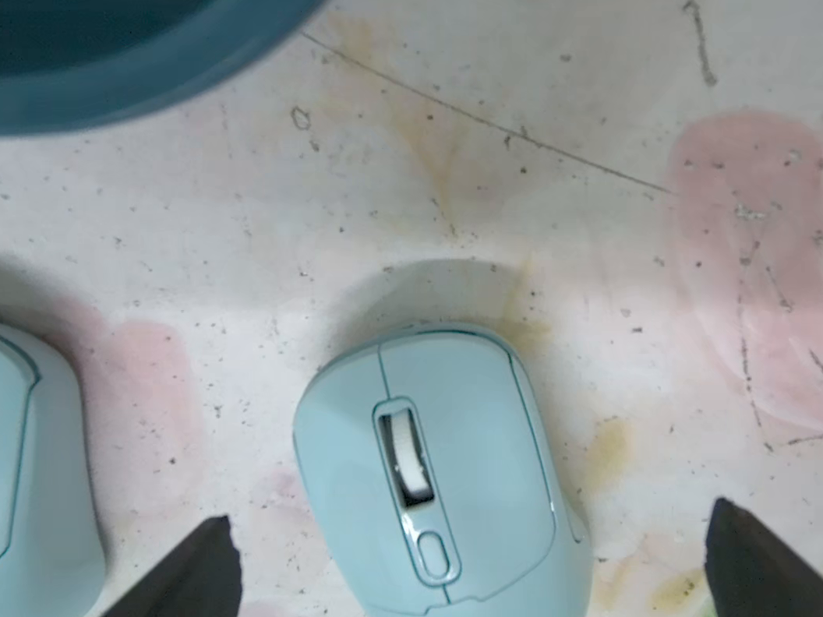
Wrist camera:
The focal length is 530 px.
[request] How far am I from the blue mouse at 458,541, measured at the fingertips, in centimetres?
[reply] 2.4 centimetres
